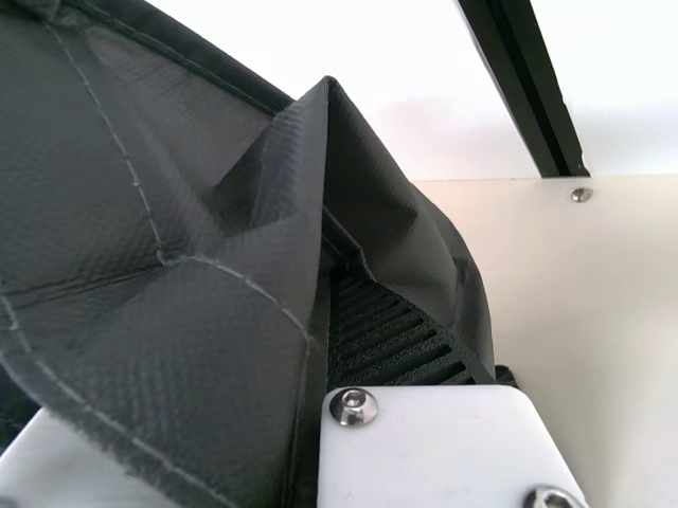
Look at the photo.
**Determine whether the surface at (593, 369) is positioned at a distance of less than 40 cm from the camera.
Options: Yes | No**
Yes

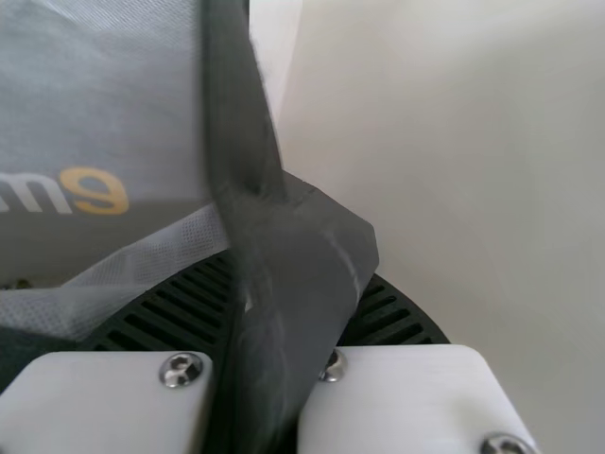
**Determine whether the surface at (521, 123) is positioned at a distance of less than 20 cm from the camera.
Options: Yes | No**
No

